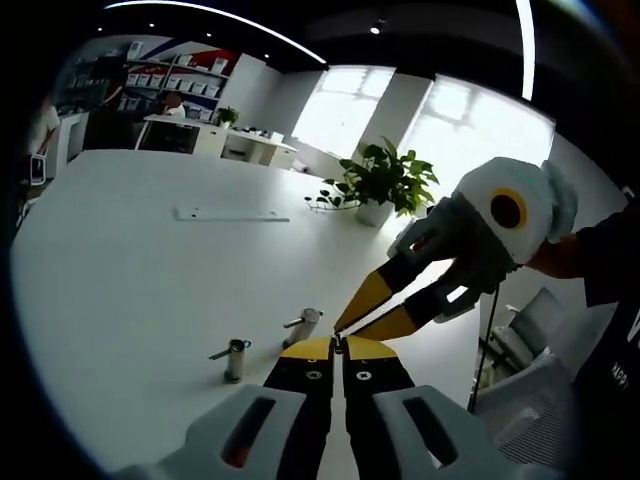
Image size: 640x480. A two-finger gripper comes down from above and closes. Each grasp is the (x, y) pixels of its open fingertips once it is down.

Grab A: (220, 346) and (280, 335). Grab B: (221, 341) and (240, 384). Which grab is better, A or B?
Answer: B

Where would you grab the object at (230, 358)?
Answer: [[193, 350], [271, 369]]

